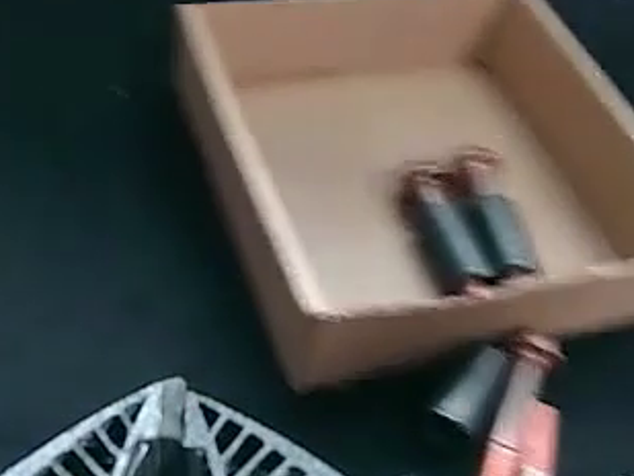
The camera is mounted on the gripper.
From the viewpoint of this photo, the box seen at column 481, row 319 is 11.1 in away.
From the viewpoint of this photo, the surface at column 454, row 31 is 14.9 in away.
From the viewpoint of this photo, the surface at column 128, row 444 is 4.6 in away.
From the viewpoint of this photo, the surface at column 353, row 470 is 10.5 in away.
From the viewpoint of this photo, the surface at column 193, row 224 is 12.2 in away.
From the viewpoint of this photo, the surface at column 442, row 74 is 15.1 in away.
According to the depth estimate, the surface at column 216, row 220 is 12.3 in from the camera.
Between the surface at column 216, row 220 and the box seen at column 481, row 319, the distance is 3.7 in.
